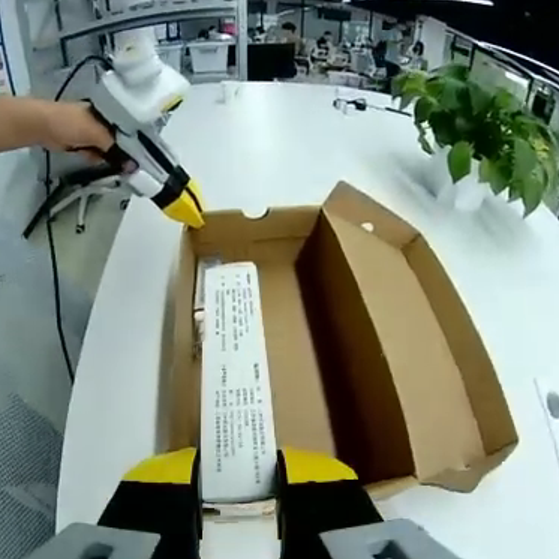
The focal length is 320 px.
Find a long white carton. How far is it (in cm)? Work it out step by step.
Pixel: (236, 393)
Endpoints: (201, 386), (270, 386)
Size in pixels = 270 - 201 = 69 px
Physical size: about 2.7 cm
Distance = focal length * physical size / size in pixels = 320 * 2.7 / 69 = 12.5 cm
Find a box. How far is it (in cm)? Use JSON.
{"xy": [358, 348], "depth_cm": 25.6}
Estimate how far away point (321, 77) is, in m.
3.982
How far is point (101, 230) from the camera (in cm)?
176.2
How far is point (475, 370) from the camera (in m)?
0.263
